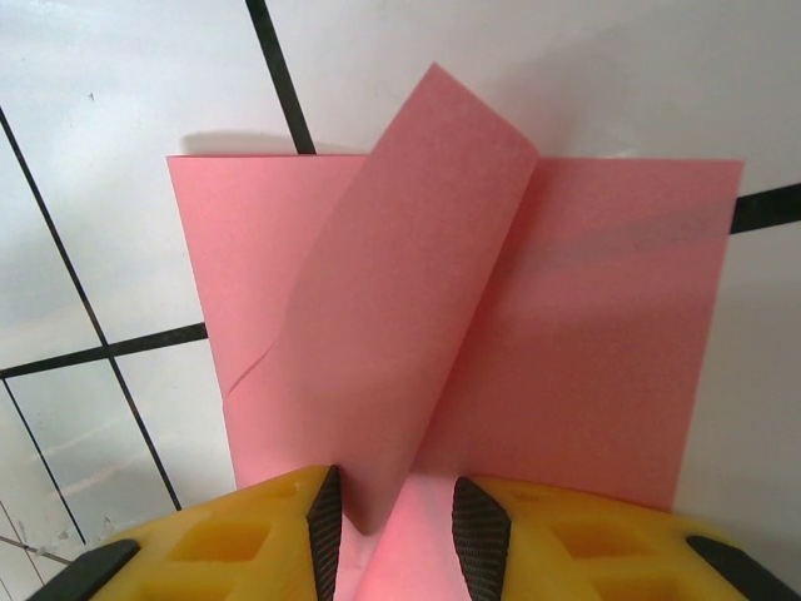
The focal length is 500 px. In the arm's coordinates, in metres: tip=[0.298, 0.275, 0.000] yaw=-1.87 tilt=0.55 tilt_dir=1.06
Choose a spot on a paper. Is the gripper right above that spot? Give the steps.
Paper: pixel (366, 332)
Where the gripper would land: (411, 488)
Gap right in the image ≈ -0.003 m
Gap up in the image ≈ 0.035 m
Image right, in the arm's axes = (cos(yaw), sin(yaw)) = (cos(-1.87), sin(-1.87)) = (-0.295, -0.956)
Image up, in the arm's axes = (-sin(yaw), cos(yaw)) = (0.956, -0.295)
Move = gap right × image right + gap up × image up = -0.003 × (-0.295, -0.956) + 0.035 × (0.956, -0.295) = (0.034, -0.007) m
New position = tip + move = (0.298, 0.275) + (0.034, -0.007) = (0.332, 0.268) m
Length of the move = √(0.034² + (-0.007)²) = 0.035 m
Lined up (within 0.02 m)? 0.035 ≥ 0.02, so no
